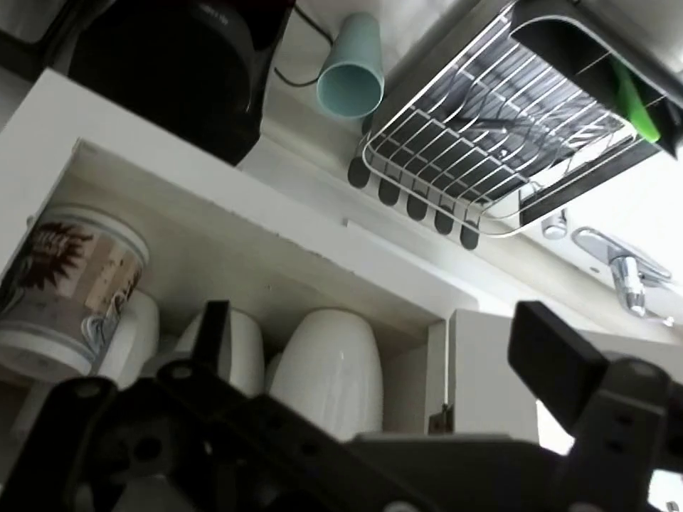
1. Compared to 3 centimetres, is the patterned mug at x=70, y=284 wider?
yes
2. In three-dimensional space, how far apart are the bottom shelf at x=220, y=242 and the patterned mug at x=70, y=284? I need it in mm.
110 millimetres
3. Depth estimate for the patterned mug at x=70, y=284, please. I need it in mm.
371 millimetres
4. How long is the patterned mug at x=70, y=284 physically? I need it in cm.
12.5 centimetres
